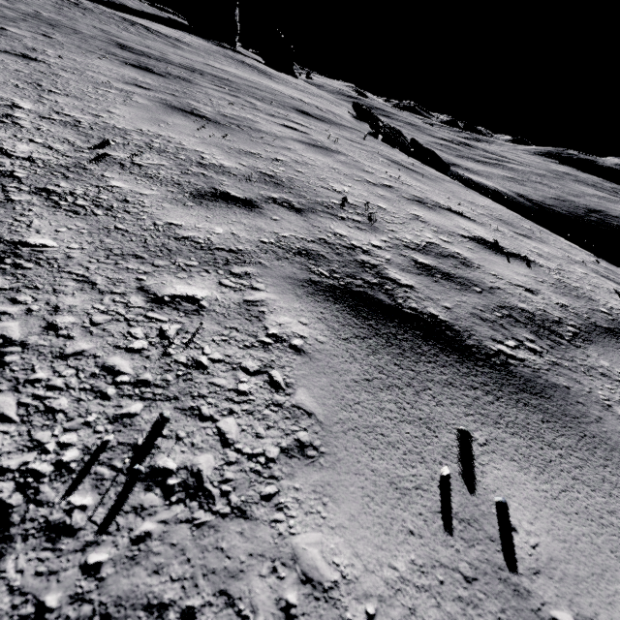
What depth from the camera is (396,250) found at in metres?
2.06

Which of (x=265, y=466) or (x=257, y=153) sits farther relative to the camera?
(x=257, y=153)

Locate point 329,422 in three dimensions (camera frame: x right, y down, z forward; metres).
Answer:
(0.05, 0.31, 0.86)

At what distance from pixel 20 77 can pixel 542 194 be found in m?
93.9

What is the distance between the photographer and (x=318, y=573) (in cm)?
58

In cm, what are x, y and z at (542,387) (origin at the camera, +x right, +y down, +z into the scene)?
(94, 32, 126)

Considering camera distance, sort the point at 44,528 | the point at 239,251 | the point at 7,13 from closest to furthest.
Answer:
the point at 44,528
the point at 239,251
the point at 7,13

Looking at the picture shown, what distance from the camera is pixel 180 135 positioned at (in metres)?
2.94

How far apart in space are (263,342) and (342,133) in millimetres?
8106

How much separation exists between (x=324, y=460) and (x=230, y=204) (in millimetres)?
1624

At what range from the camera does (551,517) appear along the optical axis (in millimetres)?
807

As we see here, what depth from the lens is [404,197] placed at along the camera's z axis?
3.39m

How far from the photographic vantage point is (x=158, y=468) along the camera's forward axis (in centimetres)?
65

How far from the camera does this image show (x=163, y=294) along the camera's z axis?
1095 millimetres

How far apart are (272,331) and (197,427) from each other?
1.40ft

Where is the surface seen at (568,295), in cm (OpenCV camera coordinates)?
(187, -10, 225)

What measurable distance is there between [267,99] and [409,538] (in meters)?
10.5

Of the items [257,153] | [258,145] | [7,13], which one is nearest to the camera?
[257,153]

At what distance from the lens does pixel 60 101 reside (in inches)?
109

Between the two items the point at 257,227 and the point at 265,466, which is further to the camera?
the point at 257,227

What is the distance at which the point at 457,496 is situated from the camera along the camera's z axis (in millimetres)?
784

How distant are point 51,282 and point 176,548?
35.4 inches

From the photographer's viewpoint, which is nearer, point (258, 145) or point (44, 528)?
point (44, 528)
